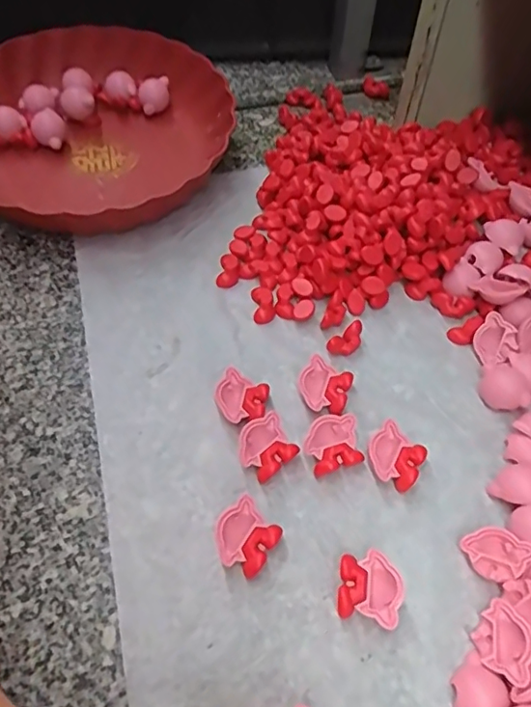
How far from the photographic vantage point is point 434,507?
1.076ft

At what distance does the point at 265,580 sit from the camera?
300 millimetres

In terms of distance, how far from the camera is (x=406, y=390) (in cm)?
37.3

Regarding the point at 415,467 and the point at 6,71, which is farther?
the point at 6,71

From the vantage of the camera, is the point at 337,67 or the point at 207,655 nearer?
the point at 207,655

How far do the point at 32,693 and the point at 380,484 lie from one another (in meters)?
0.215

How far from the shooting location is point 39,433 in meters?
0.346

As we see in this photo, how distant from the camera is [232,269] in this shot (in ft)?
1.389

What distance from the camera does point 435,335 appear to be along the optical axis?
403mm

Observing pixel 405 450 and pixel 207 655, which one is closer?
pixel 207 655

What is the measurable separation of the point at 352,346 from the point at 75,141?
0.326 m

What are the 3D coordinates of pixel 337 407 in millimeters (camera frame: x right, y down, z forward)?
(46, 35, 351)

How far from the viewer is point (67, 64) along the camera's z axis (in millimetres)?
544

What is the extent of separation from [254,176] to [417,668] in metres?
0.405

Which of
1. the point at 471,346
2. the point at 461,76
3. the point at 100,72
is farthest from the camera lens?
the point at 100,72

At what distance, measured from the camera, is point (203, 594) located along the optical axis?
0.963 ft

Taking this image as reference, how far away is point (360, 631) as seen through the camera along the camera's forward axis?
287mm

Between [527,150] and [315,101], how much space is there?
0.675ft

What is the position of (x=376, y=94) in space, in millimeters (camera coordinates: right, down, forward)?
(116, -272, 577)

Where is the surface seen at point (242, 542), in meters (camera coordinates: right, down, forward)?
(-0.012, 0.104, 0.299)

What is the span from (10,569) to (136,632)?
0.079 meters

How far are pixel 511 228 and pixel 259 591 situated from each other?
319 millimetres

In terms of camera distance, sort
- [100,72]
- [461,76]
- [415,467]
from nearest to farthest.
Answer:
1. [415,467]
2. [461,76]
3. [100,72]
